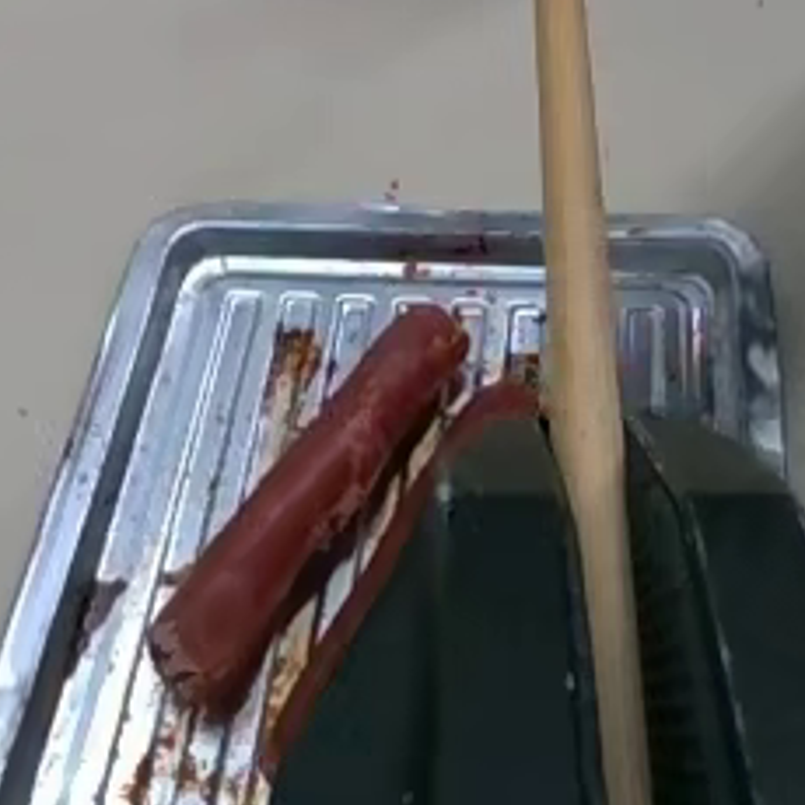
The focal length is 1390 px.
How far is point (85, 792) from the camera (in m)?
0.222
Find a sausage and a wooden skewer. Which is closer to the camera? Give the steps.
Sausage: at (215, 628), depth ≈ 23.0 cm
Wooden skewer: at (579, 295), depth ≈ 9.3 cm
Compare the depths: 9.3 < 23.0
Answer: wooden skewer
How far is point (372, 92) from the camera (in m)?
0.346
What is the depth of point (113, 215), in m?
0.320
